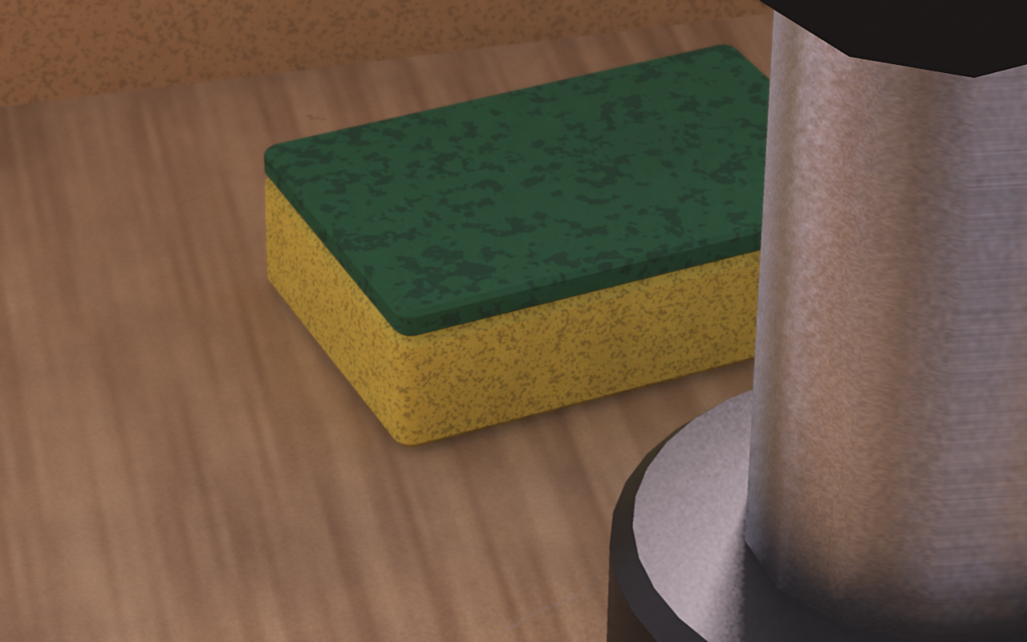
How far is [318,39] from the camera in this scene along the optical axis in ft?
2.877

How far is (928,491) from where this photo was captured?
626 millimetres

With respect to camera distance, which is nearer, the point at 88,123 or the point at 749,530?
the point at 749,530

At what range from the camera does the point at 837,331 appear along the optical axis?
618mm

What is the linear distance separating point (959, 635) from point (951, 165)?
0.303ft

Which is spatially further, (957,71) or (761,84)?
(761,84)

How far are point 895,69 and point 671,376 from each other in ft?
0.627

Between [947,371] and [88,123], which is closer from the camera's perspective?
[947,371]

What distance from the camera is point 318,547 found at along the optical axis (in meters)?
0.722

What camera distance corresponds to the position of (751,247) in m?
0.761

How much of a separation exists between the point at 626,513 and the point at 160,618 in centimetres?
9.2

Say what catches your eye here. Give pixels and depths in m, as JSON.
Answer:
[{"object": "sponge", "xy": [529, 241], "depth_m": 0.754}]

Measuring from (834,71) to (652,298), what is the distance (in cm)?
16.6

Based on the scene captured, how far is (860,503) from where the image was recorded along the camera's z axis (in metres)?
0.632

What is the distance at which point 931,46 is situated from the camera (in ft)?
1.857

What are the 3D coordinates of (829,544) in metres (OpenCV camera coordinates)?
(0.054, 0.038, 0.640)

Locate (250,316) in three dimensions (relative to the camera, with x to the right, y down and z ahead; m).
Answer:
(-0.055, -0.001, 0.791)

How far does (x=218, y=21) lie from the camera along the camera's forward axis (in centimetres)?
86.7
